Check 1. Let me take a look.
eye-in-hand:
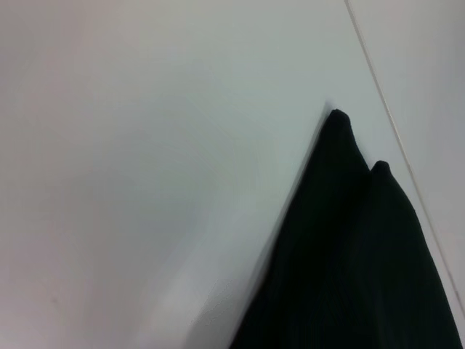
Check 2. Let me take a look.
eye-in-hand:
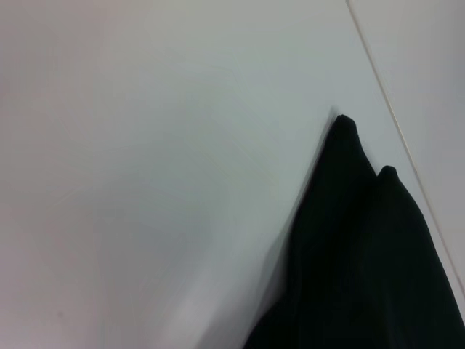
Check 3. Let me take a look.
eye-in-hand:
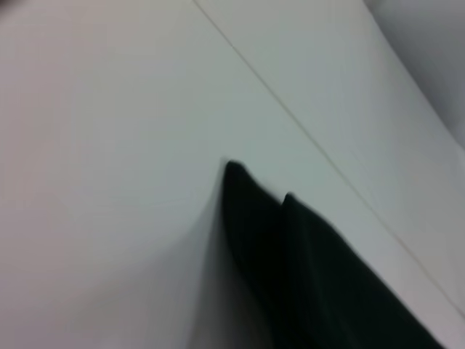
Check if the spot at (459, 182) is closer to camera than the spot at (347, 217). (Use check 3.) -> nope
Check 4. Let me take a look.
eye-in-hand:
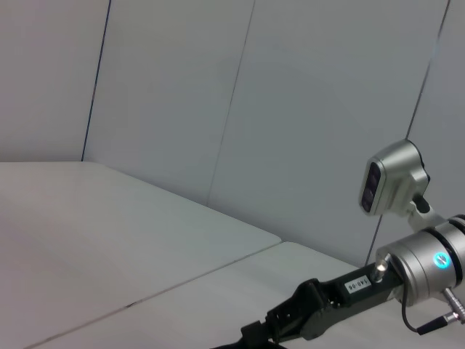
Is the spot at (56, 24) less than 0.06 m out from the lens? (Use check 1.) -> nope
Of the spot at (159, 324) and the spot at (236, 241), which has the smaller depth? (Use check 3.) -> the spot at (159, 324)
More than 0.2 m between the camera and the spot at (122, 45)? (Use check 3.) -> yep
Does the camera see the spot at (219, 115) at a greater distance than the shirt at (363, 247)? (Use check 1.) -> nope
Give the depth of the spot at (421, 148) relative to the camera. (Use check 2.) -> 0.380 m
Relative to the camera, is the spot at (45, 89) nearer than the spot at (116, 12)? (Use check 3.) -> yep
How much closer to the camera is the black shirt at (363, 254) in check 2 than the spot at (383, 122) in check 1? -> 0.097 m
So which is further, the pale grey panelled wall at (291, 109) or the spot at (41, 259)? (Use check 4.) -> the pale grey panelled wall at (291, 109)
